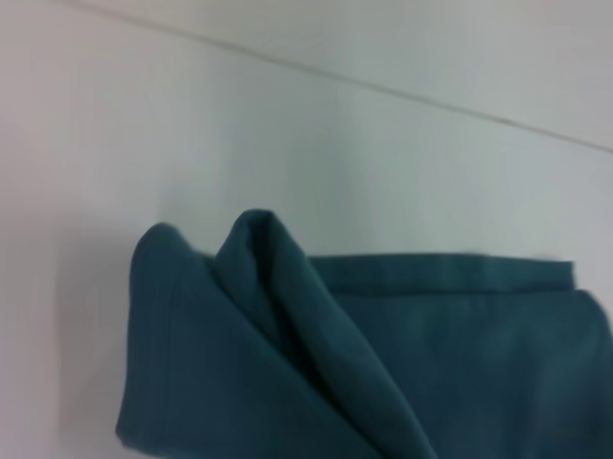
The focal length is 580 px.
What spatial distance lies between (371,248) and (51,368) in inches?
8.67

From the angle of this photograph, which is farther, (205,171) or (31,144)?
(205,171)

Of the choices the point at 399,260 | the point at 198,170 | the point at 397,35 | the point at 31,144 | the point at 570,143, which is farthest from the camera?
the point at 570,143

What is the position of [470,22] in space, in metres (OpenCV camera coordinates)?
(0.167, -0.208, 0.580)

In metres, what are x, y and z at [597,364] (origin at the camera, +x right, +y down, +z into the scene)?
(0.242, 0.108, 0.481)

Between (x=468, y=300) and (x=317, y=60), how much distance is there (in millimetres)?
216

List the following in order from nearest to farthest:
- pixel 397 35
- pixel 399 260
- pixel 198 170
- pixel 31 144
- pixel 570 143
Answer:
pixel 31 144 < pixel 198 170 < pixel 399 260 < pixel 397 35 < pixel 570 143

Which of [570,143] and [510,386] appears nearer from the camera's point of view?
[510,386]

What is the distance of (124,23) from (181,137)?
0.080m

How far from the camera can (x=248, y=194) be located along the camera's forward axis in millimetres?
371

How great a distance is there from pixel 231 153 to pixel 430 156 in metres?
0.185

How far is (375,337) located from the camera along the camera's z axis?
0.385 m

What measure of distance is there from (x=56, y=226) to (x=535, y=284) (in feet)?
1.245

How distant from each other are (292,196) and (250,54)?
10.7 centimetres

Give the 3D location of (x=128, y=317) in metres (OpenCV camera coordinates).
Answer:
(-0.089, 0.044, 0.303)

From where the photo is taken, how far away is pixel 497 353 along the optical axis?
43.4cm

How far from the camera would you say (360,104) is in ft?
1.495

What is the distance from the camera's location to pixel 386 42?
0.499 m

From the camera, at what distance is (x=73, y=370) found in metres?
0.284

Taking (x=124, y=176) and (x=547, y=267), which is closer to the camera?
(x=124, y=176)

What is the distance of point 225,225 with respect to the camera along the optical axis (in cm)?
35.5

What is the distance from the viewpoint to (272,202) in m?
0.379

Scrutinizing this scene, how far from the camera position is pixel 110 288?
1.007 feet
